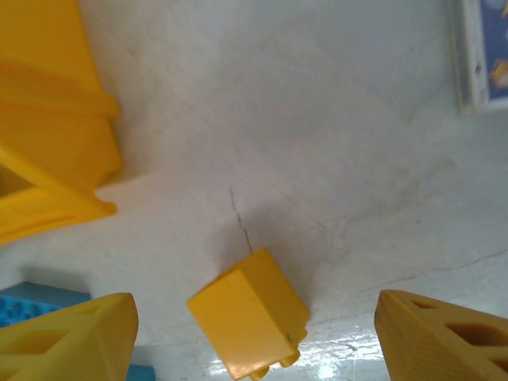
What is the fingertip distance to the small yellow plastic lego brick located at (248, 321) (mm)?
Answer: 32mm in a straight line.
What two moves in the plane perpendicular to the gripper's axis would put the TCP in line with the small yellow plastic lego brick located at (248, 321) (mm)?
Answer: It's 2mm left and 27mm down.
